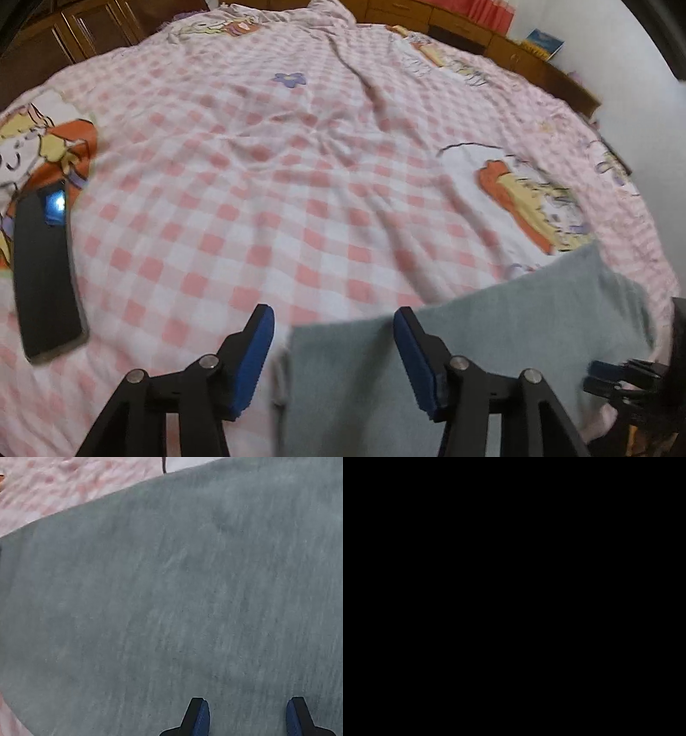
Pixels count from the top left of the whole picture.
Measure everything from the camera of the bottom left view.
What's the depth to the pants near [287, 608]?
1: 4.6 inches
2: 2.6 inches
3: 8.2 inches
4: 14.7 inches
1
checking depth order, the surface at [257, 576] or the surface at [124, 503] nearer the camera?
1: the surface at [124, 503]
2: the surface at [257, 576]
2
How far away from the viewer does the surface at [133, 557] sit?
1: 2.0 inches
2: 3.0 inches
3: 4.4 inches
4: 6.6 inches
4
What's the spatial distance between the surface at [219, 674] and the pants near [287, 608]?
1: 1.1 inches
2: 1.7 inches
2
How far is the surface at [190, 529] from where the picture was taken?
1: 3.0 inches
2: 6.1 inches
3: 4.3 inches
2
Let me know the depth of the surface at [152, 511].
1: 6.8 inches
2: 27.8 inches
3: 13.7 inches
1
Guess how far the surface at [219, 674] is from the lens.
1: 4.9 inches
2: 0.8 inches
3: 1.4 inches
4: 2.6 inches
1
